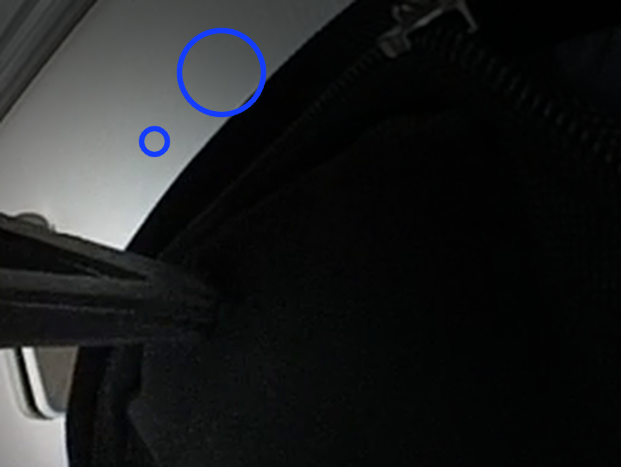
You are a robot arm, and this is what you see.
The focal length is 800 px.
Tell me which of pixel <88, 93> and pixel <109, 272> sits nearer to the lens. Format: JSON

{"result": "pixel <109, 272>"}

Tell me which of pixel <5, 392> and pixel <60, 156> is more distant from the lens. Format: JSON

{"result": "pixel <5, 392>"}

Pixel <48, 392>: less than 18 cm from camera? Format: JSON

{"result": false}

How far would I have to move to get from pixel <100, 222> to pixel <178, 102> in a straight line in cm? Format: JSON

{"result_cm": 8.2}

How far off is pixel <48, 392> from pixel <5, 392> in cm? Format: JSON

{"result_cm": 11.5}

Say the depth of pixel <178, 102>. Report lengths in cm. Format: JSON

{"result_cm": 32.6}

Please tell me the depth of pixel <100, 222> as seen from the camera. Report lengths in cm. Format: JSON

{"result_cm": 37.4}

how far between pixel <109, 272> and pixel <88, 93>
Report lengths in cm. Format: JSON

{"result_cm": 25.4}

